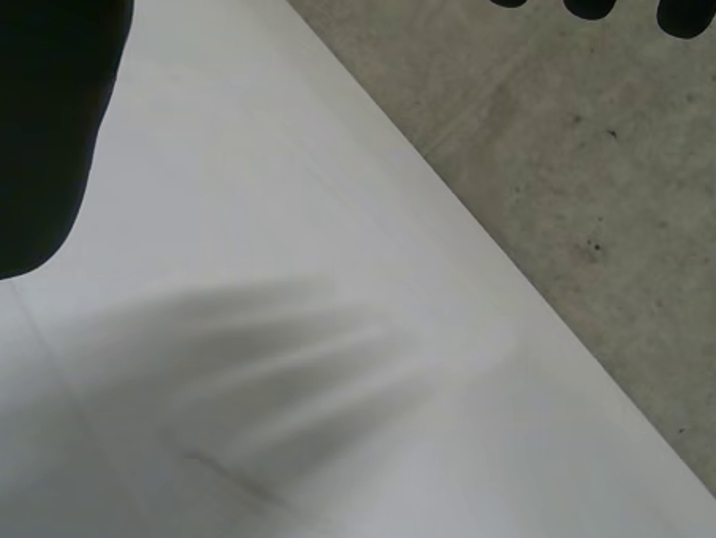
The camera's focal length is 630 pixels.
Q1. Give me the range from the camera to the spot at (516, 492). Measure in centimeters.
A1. Roughly 32.4 centimeters.

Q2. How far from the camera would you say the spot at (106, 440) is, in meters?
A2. I'd estimate 0.188 meters.

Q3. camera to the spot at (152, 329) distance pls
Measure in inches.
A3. Depth: 9.0 inches.

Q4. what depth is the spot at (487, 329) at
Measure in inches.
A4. Roughly 18.1 inches from the viewpoint.

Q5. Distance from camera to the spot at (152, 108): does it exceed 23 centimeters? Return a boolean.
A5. true

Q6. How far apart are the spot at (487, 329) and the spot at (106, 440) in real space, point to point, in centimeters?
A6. My estimate is 32.0 centimeters.

